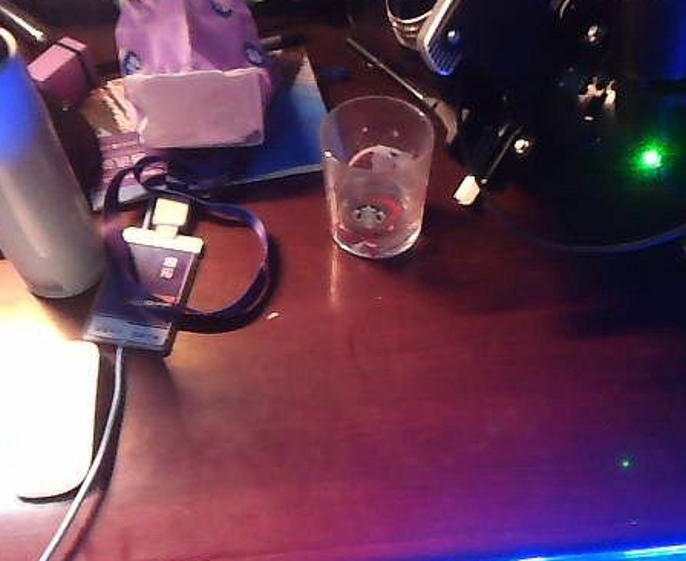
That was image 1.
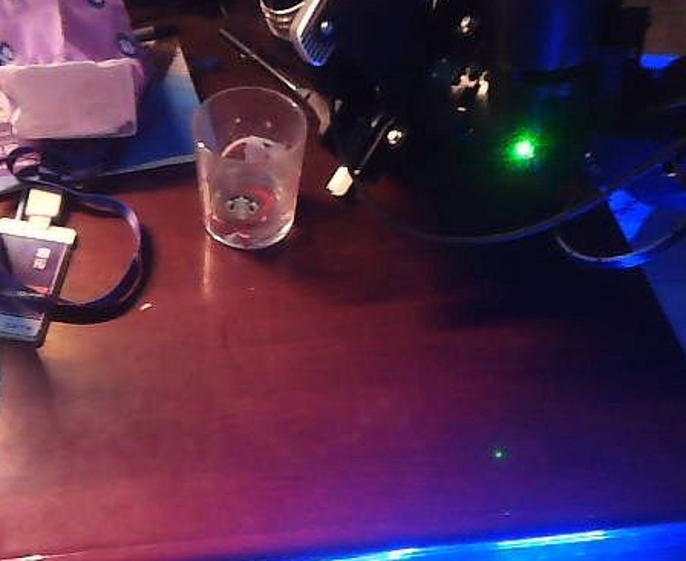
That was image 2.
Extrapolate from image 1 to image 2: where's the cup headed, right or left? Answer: left
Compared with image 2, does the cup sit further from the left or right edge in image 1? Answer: left
